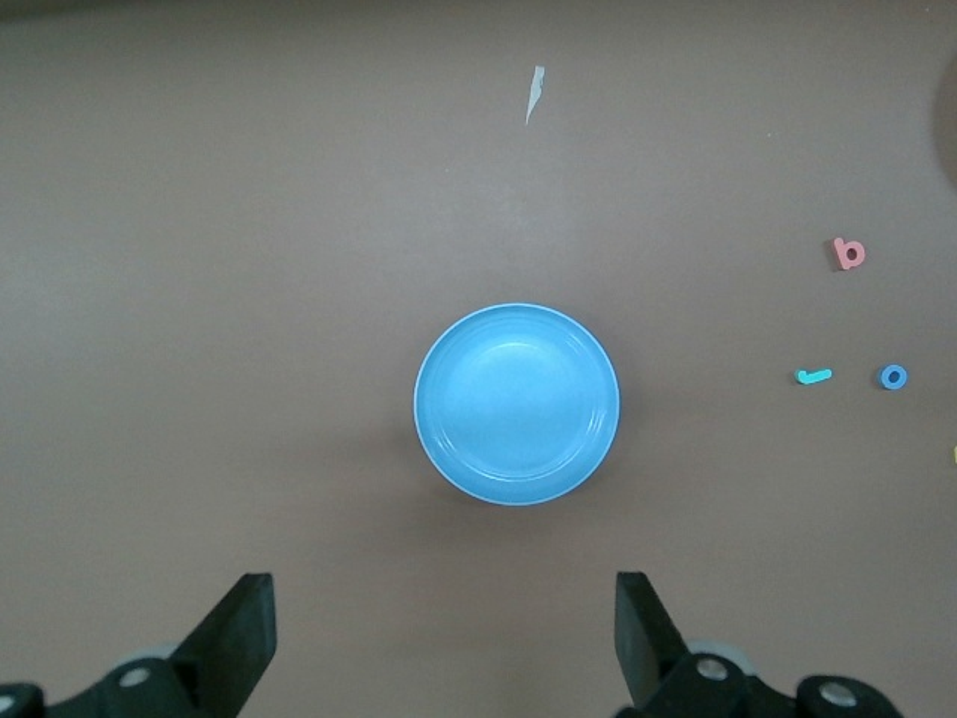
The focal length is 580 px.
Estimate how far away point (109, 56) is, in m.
0.546
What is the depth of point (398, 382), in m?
0.579
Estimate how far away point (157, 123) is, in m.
0.552
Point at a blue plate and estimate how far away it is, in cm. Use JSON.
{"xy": [516, 388], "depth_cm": 57.2}
